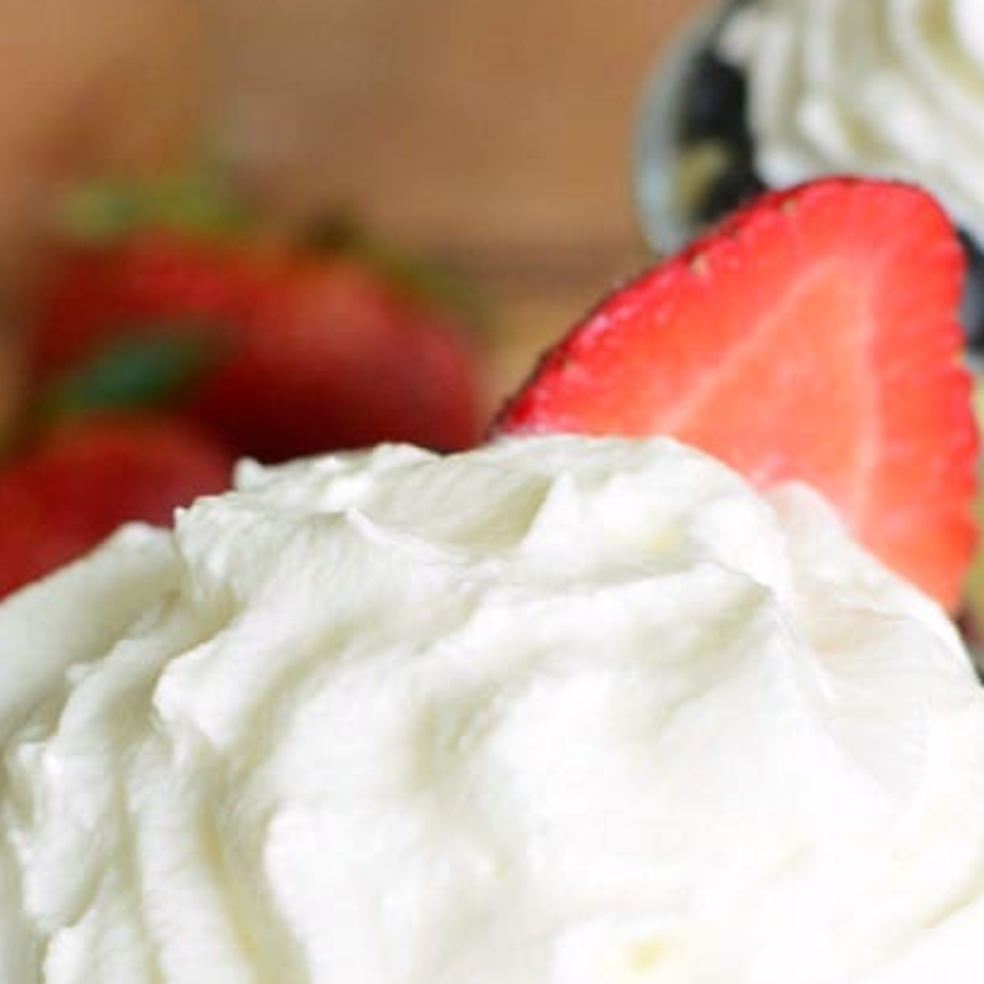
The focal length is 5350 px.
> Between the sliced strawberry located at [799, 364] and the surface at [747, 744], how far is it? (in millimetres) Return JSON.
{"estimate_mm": 60}
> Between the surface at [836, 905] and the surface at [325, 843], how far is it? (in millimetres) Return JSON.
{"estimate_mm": 34}
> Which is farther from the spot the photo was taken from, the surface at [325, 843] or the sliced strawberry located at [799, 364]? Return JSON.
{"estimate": "sliced strawberry located at [799, 364]"}
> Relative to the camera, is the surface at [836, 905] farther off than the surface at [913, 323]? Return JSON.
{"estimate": false}
